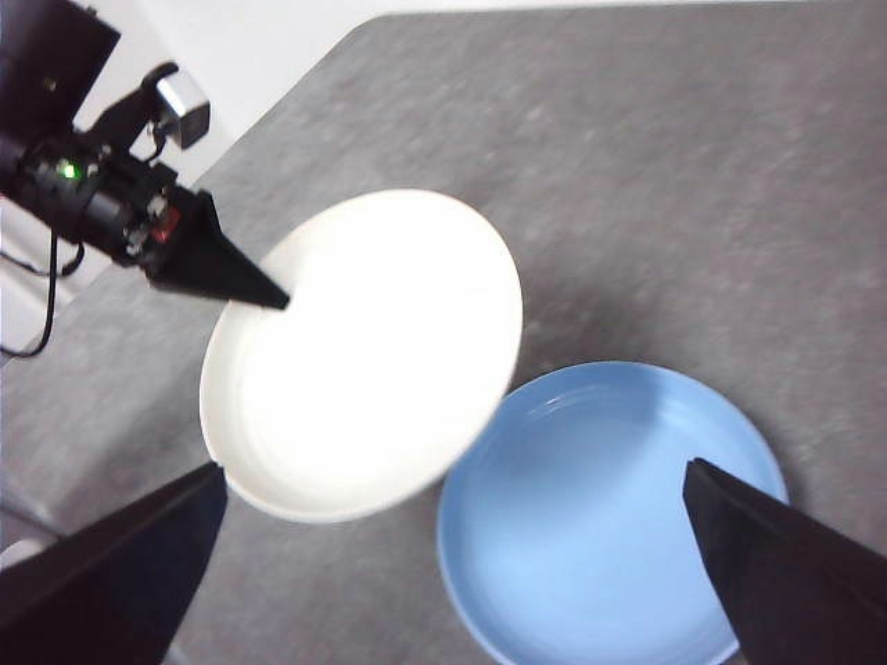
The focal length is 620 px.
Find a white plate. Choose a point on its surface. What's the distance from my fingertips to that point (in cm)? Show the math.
Where the fingertips would meet: pixel (459, 480), depth ≈ 12.3 cm
White plate: pixel (363, 355), depth ≈ 36.6 cm
Forward = object depth − fingertip depth = 36.6 − 12.3 = 24.3 cm
Right of the fingertips ≈ -5.4 cm
Down from the fingertips ≈ -1.5 cm
Straight-line distance = √(forward² + right² + down²) = √(24.3² + (-5.4)² + (-1.5)²) = 24.9 cm
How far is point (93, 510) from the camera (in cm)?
53.2
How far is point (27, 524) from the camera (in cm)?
54.9
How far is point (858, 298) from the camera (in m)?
0.41
